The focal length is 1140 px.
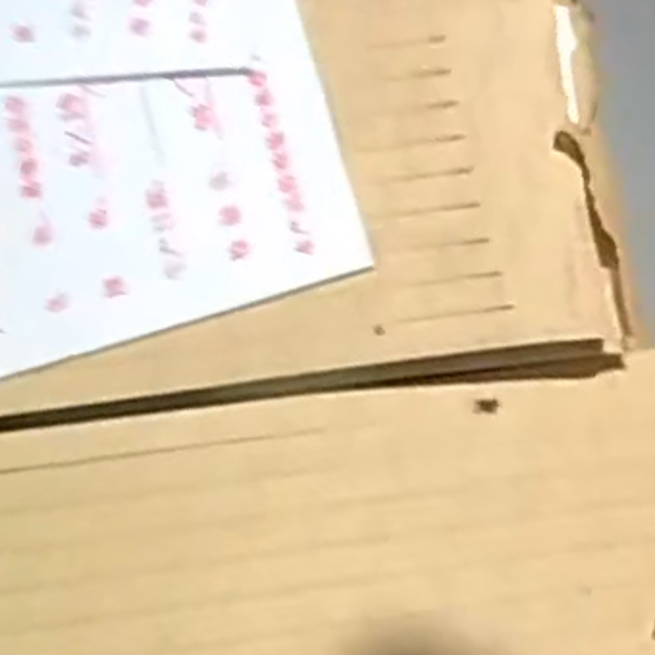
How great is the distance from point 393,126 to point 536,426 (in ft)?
0.242

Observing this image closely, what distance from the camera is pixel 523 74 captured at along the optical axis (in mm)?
251

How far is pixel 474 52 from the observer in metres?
0.254

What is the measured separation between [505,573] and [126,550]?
3.19 inches

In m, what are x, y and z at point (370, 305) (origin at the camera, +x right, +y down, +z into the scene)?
(0.009, -0.005, 0.247)

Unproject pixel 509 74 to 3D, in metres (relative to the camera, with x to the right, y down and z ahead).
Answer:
(0.041, -0.057, 0.252)

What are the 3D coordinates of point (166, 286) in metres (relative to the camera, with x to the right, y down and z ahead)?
(-0.036, -0.009, 0.253)

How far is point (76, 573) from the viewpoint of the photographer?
0.251m

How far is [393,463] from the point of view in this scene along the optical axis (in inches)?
9.99

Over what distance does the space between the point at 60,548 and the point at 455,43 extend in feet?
0.464

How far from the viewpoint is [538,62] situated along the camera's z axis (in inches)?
9.95

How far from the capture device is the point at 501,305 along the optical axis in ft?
0.802

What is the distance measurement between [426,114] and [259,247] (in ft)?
0.158

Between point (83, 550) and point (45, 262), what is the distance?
0.063m

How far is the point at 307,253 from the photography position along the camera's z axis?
24.9 cm

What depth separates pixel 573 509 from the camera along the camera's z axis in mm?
252

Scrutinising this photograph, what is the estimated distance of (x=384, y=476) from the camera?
25.3 cm

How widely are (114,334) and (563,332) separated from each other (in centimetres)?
9.7
